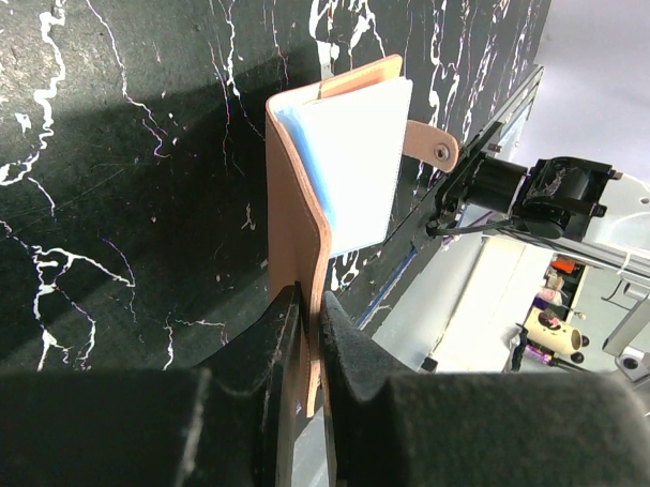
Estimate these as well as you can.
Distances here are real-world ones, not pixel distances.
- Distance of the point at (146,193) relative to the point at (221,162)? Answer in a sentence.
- The Euclidean distance from the point at (221,162) to the point at (146,193) measures 3.6 centimeters.
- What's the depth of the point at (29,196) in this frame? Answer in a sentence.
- The point at (29,196) lies at roughly 11.2 centimeters from the camera.
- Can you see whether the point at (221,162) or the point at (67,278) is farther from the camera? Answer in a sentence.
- Between the point at (221,162) and the point at (67,278), the one lying at greater depth is the point at (221,162).
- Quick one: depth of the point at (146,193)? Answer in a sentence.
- The point at (146,193) has a depth from the camera of 14.4 centimeters.
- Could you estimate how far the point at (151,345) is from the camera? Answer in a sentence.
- Seen from the camera, the point at (151,345) lies at a depth of 17.5 centimeters.
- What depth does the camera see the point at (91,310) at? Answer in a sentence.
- Along the camera's viewing axis, the point at (91,310) is 14.3 centimeters out.
